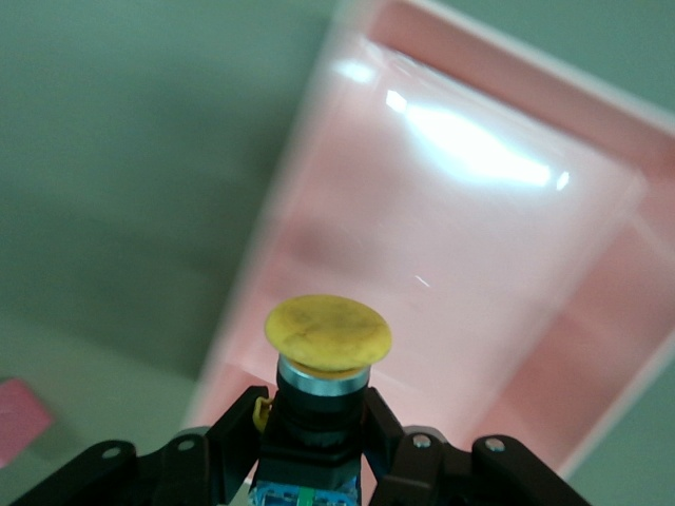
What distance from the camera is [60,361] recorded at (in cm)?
39.7

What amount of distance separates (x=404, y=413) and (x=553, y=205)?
0.734 ft

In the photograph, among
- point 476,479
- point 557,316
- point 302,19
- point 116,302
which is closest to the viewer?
point 476,479

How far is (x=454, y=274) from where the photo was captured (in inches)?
13.06

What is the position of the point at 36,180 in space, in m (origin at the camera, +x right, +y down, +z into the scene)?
(-0.256, -0.062, 0.341)

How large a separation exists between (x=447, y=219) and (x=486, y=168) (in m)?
0.05

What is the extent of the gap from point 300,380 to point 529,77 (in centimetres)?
20.1

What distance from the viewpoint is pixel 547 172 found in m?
0.30

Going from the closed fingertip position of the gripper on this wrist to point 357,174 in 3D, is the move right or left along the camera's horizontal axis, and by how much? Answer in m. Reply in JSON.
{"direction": "right", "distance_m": 0.024}

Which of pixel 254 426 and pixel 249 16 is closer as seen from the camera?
pixel 254 426

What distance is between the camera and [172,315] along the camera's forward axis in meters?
0.37

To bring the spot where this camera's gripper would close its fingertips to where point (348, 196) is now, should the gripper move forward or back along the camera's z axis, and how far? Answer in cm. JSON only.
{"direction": "forward", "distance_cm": 15.5}

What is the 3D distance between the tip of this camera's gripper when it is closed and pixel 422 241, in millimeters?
192

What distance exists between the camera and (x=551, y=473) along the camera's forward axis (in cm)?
9.7

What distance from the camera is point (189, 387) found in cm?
39.2

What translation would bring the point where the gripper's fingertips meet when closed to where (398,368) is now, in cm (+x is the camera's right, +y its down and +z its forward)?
(6.3, 4.2, 20.0)

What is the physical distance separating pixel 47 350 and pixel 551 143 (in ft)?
1.58

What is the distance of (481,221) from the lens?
31.6 centimetres

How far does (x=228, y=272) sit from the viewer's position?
35.0 centimetres

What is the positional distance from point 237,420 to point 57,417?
40.9cm

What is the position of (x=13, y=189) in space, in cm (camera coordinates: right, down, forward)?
(-27.9, -5.6, 34.5)

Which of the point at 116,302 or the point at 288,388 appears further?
the point at 116,302

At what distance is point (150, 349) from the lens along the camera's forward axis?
38.3cm

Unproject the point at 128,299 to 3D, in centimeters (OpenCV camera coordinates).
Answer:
(-19.2, 4.1, 36.9)

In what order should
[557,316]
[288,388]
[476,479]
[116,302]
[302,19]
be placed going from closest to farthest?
[476,479]
[288,388]
[302,19]
[557,316]
[116,302]

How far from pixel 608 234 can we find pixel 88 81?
1.354 ft
